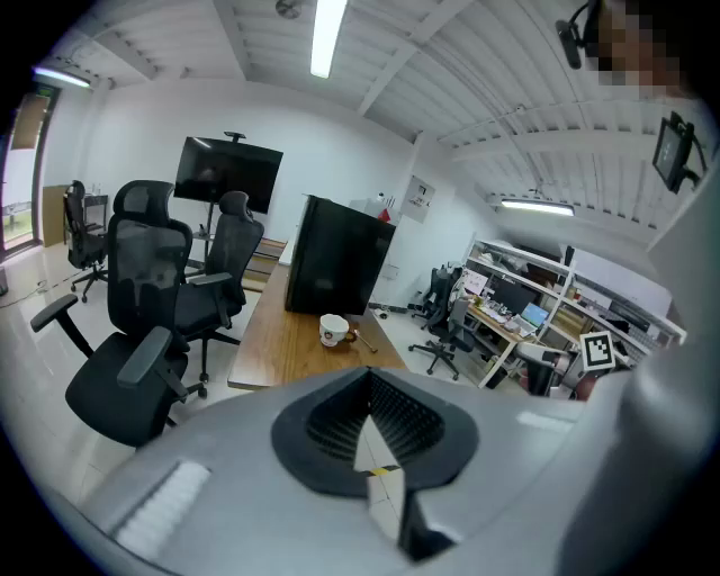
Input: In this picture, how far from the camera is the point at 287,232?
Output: The point at 287,232 appears at a camera distance of 2.085 metres.
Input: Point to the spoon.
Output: 362,340
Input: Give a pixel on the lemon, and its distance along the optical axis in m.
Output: No lemon in view, so I can't say.
